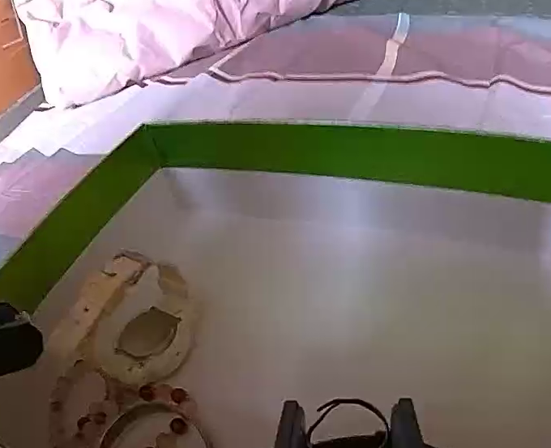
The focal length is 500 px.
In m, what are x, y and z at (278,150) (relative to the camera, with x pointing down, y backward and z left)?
(-0.040, -0.271, -0.001)

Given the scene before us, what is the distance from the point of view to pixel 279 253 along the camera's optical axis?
287 mm

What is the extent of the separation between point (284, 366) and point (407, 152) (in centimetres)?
11.8

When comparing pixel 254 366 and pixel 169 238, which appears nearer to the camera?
pixel 254 366

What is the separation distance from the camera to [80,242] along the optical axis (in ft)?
0.91

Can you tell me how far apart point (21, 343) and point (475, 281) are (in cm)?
20.8

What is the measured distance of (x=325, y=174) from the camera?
26.6 cm

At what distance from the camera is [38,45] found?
60.0 centimetres

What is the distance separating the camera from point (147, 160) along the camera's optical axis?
1.040 ft

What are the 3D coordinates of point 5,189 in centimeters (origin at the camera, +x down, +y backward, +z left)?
(-4.3, -47.1, 28.5)

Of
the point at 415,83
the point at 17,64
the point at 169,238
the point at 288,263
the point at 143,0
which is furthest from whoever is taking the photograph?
the point at 17,64

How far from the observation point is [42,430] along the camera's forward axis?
229 mm

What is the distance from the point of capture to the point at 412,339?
218mm

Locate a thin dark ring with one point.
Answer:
(348,431)

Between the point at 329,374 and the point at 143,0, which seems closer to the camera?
the point at 329,374

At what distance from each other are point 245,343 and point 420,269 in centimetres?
9.7

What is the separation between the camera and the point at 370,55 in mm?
498

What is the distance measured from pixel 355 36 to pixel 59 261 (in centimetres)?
43.4
